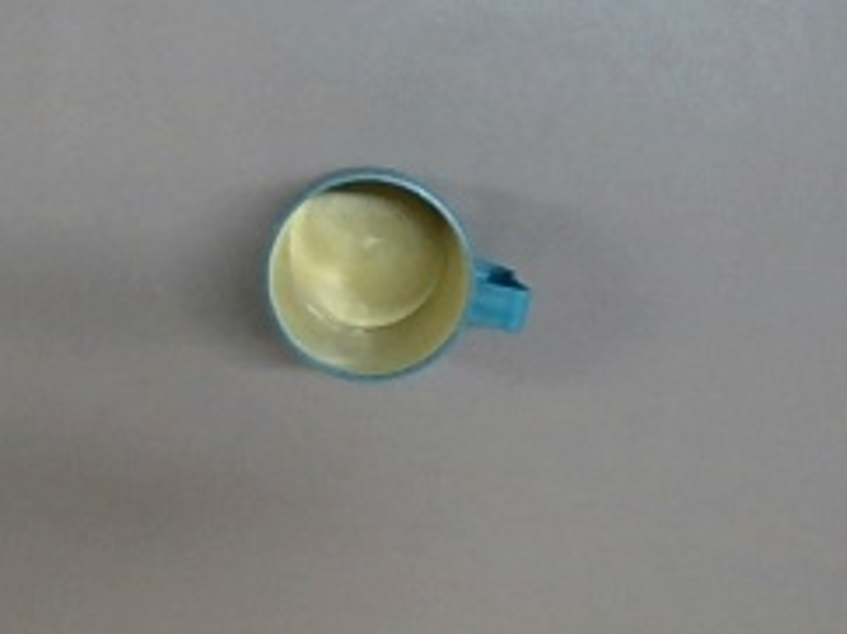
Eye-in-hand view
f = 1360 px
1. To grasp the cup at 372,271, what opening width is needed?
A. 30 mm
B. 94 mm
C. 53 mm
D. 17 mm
B.
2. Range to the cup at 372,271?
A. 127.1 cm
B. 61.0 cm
B.
